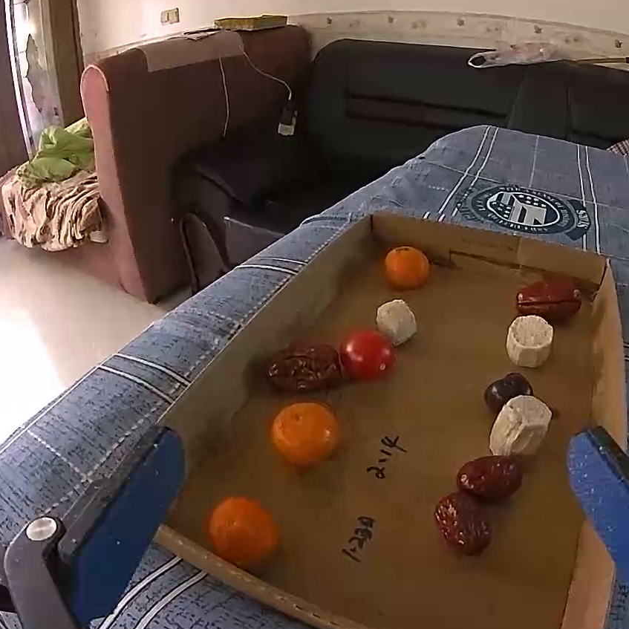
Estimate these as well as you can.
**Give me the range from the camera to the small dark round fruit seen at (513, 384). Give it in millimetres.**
236 millimetres

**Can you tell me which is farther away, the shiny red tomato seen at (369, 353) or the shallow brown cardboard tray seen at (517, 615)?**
The shiny red tomato

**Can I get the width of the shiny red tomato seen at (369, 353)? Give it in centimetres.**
2.9 centimetres

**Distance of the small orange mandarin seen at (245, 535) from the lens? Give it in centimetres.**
16.2 centimetres

